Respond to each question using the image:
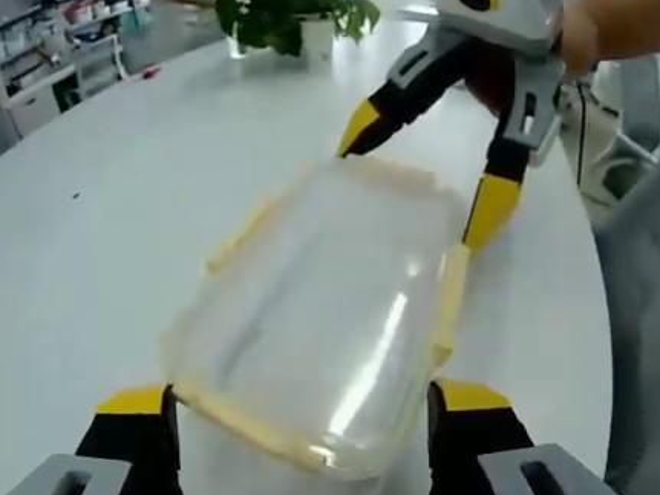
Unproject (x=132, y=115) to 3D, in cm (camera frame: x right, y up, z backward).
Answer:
(-39.4, 26.4, -52.8)

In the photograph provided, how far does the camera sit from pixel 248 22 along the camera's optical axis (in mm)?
566

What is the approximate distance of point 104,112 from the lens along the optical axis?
0.577 m

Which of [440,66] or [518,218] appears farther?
[518,218]

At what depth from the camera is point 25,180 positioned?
388mm

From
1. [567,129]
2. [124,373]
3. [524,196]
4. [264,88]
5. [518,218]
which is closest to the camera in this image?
[124,373]

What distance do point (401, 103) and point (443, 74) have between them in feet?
0.123

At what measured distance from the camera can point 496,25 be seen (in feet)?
0.425

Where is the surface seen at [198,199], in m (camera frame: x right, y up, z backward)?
(-0.134, 0.048, -0.311)

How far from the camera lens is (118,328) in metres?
0.202

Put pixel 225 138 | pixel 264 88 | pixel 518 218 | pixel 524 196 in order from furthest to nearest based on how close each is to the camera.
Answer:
pixel 264 88, pixel 225 138, pixel 524 196, pixel 518 218

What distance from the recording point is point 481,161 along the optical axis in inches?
14.08

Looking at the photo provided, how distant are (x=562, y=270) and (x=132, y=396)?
0.312m

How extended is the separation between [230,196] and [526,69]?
279mm

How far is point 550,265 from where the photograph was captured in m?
0.240

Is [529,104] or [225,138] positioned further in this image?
[225,138]

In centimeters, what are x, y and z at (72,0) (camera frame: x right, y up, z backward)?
(-337.6, 330.9, -231.4)

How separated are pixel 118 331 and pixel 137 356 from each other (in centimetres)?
3.0

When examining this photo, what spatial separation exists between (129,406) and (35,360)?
0.204 meters

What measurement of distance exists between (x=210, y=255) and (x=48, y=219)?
0.265m

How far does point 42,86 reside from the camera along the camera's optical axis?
150.0 cm

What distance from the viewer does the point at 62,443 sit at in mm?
131

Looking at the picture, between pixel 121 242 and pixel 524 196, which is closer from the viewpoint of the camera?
pixel 121 242
